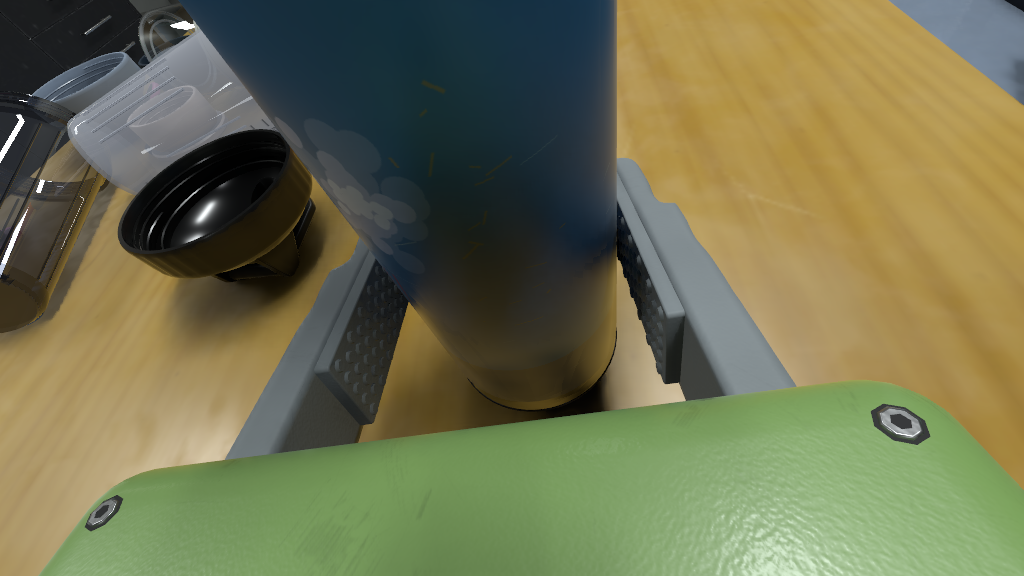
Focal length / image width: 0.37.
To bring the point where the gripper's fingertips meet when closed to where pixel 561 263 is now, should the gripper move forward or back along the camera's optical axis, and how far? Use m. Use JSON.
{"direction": "back", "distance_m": 0.054}

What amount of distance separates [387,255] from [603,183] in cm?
4.9

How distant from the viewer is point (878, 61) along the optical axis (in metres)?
0.243

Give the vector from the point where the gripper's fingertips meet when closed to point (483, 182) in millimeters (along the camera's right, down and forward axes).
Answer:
(-2, 13, -78)

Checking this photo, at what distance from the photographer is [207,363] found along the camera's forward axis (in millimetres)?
220

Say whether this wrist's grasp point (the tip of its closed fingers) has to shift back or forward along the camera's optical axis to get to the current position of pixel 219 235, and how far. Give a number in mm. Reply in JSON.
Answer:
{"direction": "forward", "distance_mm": 48}

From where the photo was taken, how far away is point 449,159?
0.061 m

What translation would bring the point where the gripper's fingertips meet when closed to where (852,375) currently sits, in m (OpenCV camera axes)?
(0.129, 0.063, 0.005)

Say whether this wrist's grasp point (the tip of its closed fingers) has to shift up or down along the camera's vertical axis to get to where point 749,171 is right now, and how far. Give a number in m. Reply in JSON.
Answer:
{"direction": "up", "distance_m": 0.033}

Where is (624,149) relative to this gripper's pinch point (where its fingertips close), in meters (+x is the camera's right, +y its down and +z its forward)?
(0.073, -0.056, 0.104)

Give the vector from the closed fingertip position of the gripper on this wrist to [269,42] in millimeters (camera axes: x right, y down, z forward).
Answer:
(-27, 0, -94)

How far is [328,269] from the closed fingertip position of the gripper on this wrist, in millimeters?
148

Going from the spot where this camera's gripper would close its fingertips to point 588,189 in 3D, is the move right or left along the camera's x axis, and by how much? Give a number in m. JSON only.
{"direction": "right", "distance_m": 0.018}

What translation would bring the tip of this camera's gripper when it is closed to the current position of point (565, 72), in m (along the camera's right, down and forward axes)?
(0.011, -0.002, -0.084)

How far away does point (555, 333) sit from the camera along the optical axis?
0.110 m

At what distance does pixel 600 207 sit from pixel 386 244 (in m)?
0.047

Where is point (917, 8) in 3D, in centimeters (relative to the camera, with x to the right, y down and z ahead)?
(150.5, -103.7, 148.0)

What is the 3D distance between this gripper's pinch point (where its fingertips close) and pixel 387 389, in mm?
105

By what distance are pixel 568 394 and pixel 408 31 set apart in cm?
12.7

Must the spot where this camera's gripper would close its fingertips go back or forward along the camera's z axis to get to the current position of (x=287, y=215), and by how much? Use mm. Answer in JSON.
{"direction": "forward", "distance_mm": 68}
